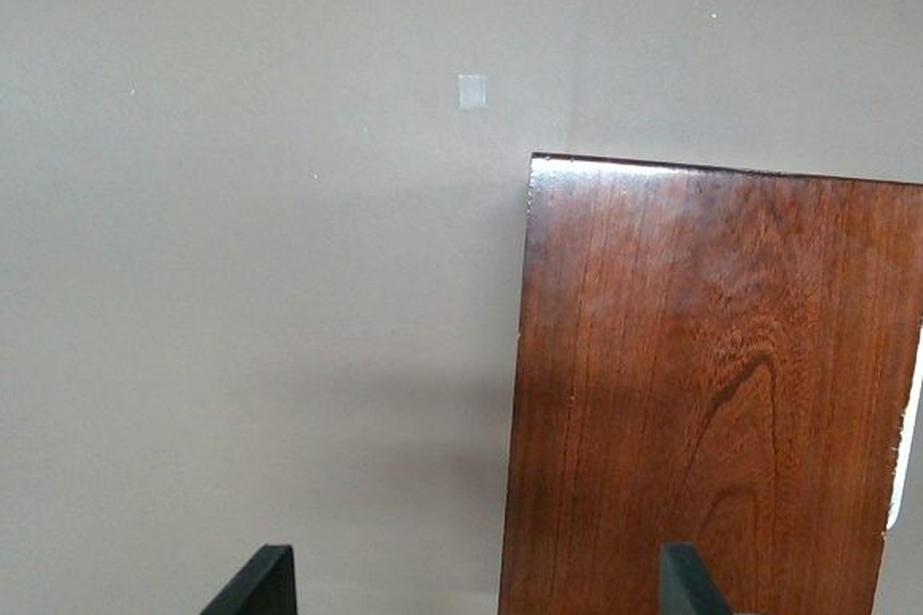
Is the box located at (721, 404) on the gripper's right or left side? right
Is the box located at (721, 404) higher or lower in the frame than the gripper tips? higher
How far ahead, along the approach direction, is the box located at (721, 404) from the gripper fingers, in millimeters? 234
